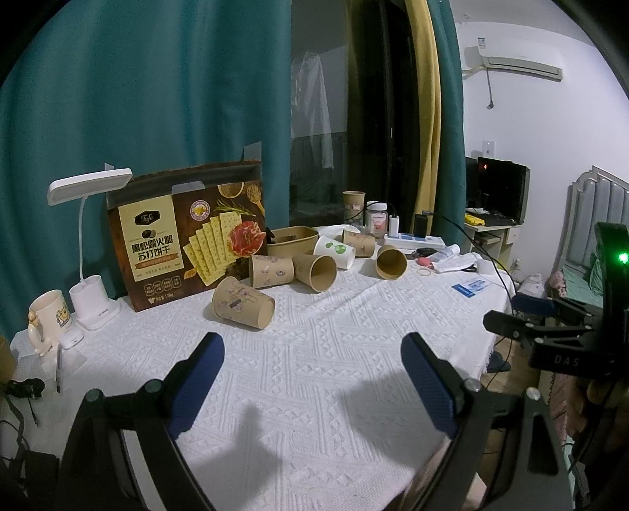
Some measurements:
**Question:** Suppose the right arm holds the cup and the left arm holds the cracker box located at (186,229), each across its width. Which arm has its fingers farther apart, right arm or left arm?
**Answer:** Left arm.

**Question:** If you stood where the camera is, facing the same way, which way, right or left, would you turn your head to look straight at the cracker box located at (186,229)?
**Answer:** Left.

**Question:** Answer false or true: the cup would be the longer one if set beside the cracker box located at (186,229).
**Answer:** False.

